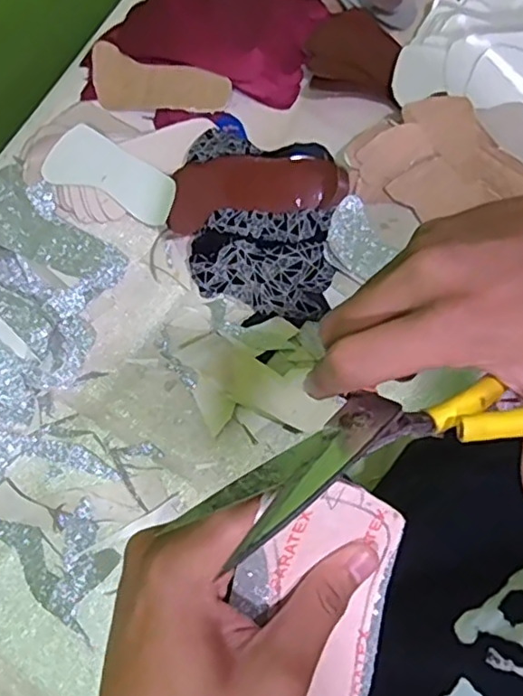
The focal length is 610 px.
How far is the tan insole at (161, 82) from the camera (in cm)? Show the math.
Edges: (91, 59), (230, 100)
Actual size ~ 17.1 cm
Apparent size = sqrt((230 - 91)**2 + (100 - 59)**2) = 145 px
Depth = focal length * actual size / apparent size = 610 * 17.1 / 145 = 71.9 cm
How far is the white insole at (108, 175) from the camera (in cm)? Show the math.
Edges: (52, 148), (173, 200)
Actual size ~ 15.0 cm
Apparent size = sqrt((173 - 52)**2 + (200 - 148)**2) = 132 px
Depth = focal length * actual size / apparent size = 610 * 15.0 / 132 = 69.3 cm
